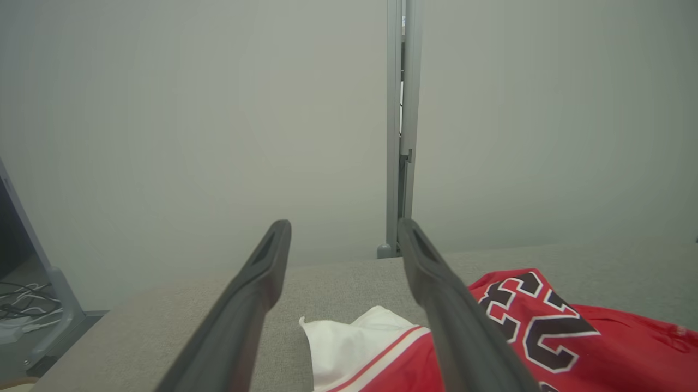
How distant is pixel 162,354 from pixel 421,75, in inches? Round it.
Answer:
27 in
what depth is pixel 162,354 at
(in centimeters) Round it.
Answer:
30 cm
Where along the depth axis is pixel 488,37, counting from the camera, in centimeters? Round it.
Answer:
58 cm
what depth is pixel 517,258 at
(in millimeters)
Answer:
445 mm
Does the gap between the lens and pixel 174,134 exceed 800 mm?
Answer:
Nope
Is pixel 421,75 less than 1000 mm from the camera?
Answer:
Yep
